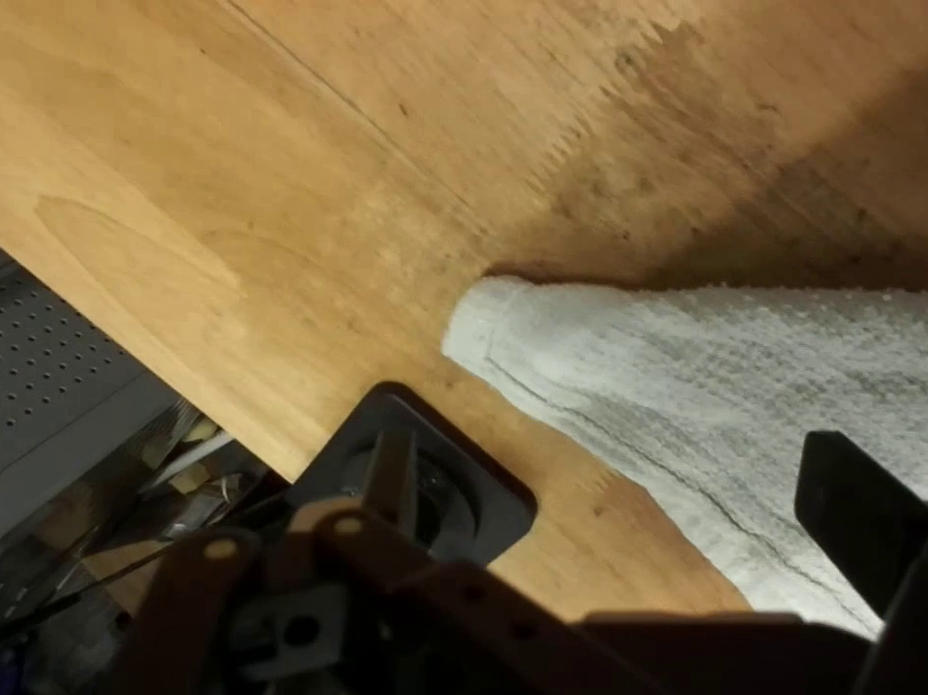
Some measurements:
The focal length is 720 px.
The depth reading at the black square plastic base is 26.0 centimetres.
